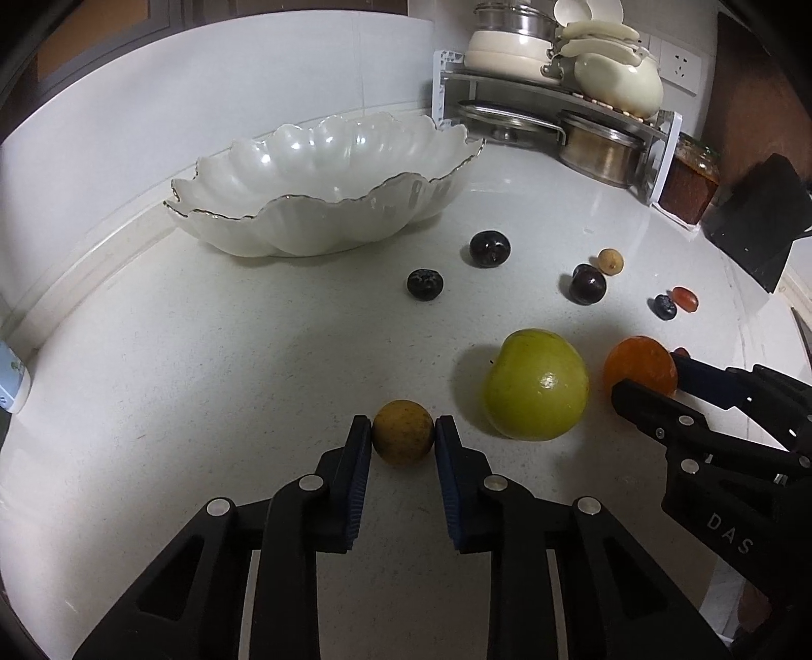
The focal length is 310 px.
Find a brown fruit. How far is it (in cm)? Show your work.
Pixel: (404, 425)
Edge pixels: (403, 400), (403, 465)
Span in the image = 465 - 400 = 65 px
Actual span ~ 2.6 cm
Distance = focal length * actual span / span in the image = 310 * 2.6 / 65 = 12.4 cm
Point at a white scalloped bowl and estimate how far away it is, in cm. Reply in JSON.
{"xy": [342, 184], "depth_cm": 29.8}
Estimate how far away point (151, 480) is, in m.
0.11
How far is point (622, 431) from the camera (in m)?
0.13
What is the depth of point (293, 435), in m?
0.14
